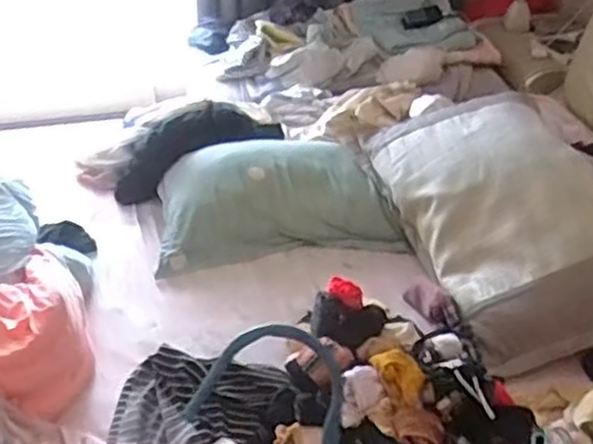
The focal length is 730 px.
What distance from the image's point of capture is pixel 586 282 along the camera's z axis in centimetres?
133.0

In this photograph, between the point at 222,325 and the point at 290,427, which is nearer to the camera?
the point at 290,427

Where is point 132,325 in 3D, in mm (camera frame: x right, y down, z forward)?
(-307, 194, 1360)

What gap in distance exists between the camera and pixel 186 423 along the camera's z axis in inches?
47.26

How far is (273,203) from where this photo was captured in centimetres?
163.3

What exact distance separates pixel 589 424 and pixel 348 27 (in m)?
1.909

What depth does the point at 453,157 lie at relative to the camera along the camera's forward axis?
1553 mm

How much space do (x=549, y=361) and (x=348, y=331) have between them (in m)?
0.368

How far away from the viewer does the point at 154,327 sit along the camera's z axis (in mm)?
1380

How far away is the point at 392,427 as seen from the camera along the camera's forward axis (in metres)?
1.114

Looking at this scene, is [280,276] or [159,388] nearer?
[159,388]

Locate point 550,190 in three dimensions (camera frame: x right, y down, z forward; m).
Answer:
(0.488, -0.061, 1.428)

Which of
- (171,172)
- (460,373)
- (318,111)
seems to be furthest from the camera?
(318,111)

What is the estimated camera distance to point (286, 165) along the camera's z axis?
1.705m

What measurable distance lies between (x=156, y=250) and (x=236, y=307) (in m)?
0.237

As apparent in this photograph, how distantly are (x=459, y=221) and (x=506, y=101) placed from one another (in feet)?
1.336

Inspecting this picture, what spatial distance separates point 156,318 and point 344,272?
41.5 centimetres

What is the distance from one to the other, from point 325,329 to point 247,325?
196mm

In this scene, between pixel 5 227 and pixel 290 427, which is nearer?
pixel 290 427

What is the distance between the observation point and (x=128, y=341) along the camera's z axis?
1341 mm

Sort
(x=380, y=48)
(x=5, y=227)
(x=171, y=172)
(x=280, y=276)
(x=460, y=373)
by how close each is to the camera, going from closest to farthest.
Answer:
(x=460, y=373), (x=5, y=227), (x=280, y=276), (x=171, y=172), (x=380, y=48)

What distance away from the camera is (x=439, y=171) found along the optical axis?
1.550 meters

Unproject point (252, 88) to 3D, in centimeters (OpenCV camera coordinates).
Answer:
(-14.3, -42.9, 235.5)
